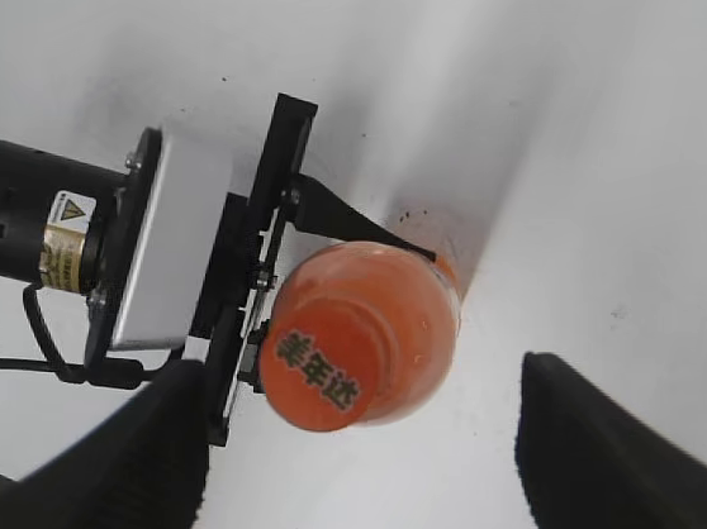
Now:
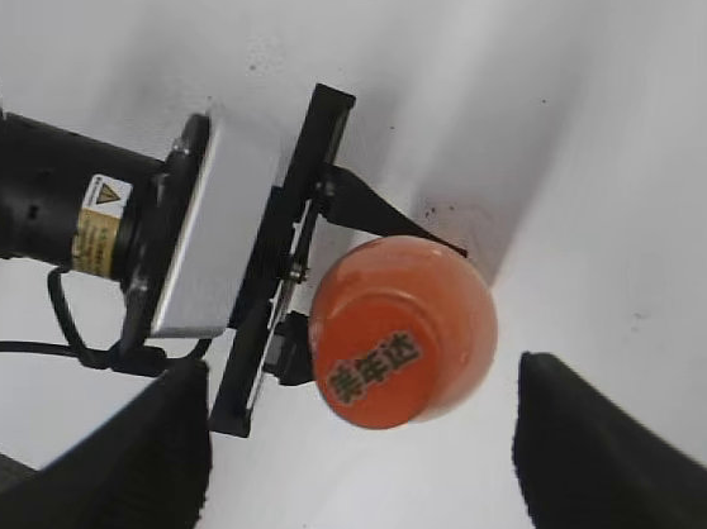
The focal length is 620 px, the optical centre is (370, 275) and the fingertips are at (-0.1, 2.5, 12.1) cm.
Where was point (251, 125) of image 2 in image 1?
[206, 138]
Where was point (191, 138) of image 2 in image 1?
[143, 152]
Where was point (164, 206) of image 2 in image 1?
[121, 220]
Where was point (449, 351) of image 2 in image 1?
[395, 354]
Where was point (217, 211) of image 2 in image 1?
[171, 224]
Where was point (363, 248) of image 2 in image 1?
[319, 257]
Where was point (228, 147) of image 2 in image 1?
[179, 160]
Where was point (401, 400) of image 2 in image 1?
[344, 403]
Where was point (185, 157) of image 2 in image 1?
[138, 171]
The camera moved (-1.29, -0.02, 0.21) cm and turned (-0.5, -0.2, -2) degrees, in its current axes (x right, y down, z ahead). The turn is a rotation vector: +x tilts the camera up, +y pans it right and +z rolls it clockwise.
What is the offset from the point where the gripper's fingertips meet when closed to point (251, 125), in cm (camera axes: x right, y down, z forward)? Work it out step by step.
Match in image 1: (206, 138)
Lens distortion: small
With the camera's turn undone = (206, 138) rotated by (0.5, 0.2, 2) degrees = (213, 127)
Disparity in x = 213 − 251 = -38 px
Pixels from centre = 213 − 370 = -157 px
Depth = (focal length × move right − pixels from centre × move ahead) / disparity = (620 × (-1.29) − (-157) × 0.21) / (-38) = (-799.8 − (-32.97)) / (-38) = -766.83 / (-38) = 20.2 cm
Right of the camera = (x − centre x) × depth / focal length = (251 − 370) × 20.2 / 620 = -3.9 cm
Down from the camera = (y − centre y) × depth / focal length = (125 − 275) × 20.2 / 620 = -4.9 cm
From the fingertips = (right, down, depth) − fingertips = (-3.9, -4.9, 20.2) − (-0.1, 2.5, 12.1) = (-3.8, -7.4, 8.1) cm
Between the fingers? no
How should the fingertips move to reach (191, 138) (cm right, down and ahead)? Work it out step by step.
Match in image 1: (143, 152)
Lens distortion: small
With the camera's turn undone = (143, 152) rotated by (0.5, 0.2, 2) degrees = (150, 139)
Disparity in x = 150 − 191 = -41 px
Pixels from centre = 150 − 370 = -220 px
Depth = (focal length × move right − pixels from centre × move ahead) / disparity = (620 × (-1.29) − (-220) × 0.21) / (-41) = (-799.8 − (-46.2)) / (-41) = -753.6 / (-41) = 18.4 cm
Right of the camera = (x − centre x) × depth / focal length = (191 − 370) × 18.4 / 620 = -5.3 cm
Down from the camera = (y − centre y) × depth / focal length = (138 − 275) × 18.4 / 620 = -4.1 cm
From the fingertips = (right, down, depth) − fingertips = (-5.3, -4.1, 18.4) − (-0.1, 2.5, 12.1) = (-5.2, -6.6, 6.3) cm
Between the fingers? no
